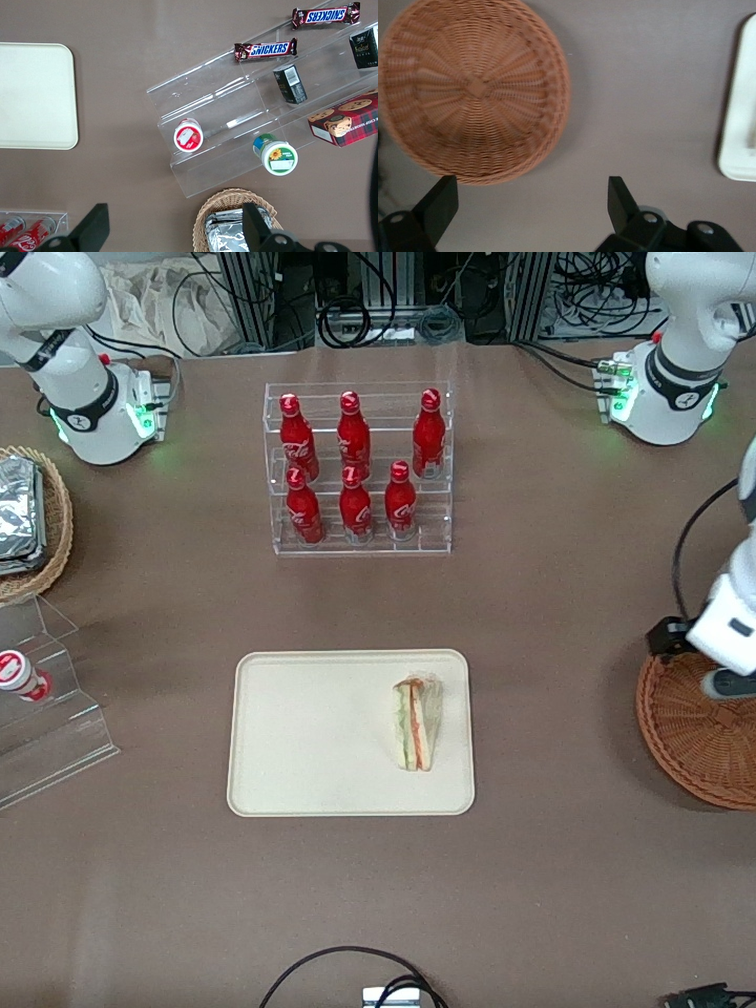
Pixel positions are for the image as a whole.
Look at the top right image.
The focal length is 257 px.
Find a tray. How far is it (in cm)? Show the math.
Pixel: (743, 113)
Edge pixels: (739, 29), (739, 180)
Apparent size = 180 - 29 = 151 px
Real size ≈ 24.1 cm
Depth = focal length * real size / apparent size = 257 * 24.1 / 151 = 41.0 cm
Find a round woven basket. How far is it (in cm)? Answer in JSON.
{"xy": [473, 84], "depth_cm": 40.4}
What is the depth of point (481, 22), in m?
0.392
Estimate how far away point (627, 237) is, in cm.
8.8
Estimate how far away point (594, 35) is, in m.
0.396
